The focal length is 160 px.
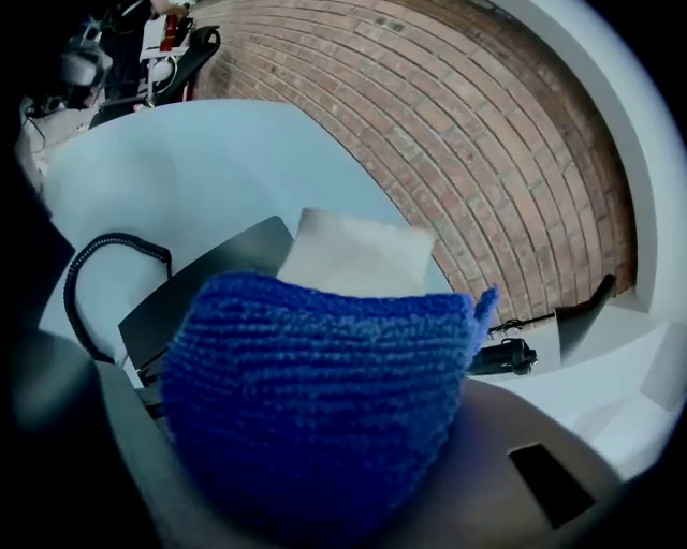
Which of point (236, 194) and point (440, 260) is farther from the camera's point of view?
point (440, 260)

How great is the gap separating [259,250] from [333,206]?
25.6 centimetres

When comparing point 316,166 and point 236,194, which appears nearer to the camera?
point 236,194

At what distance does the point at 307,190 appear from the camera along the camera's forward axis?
1.022 feet

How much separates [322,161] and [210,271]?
1.351ft

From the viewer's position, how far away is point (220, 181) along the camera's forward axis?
0.21 m

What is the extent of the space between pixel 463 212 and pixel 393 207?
0.21 metres

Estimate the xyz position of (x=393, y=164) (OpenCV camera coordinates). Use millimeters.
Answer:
(152, -337, 434)

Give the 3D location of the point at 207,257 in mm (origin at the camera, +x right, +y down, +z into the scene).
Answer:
(-107, -12, 105)

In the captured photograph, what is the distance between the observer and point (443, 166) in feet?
1.18

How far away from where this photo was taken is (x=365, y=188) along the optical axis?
441mm

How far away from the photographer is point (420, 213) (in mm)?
470

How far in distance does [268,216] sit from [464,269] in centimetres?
57.6

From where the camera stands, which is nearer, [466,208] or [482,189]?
[482,189]

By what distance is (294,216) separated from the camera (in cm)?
27.0

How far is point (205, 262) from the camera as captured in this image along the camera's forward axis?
104 mm

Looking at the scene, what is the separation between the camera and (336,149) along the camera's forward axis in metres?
0.45
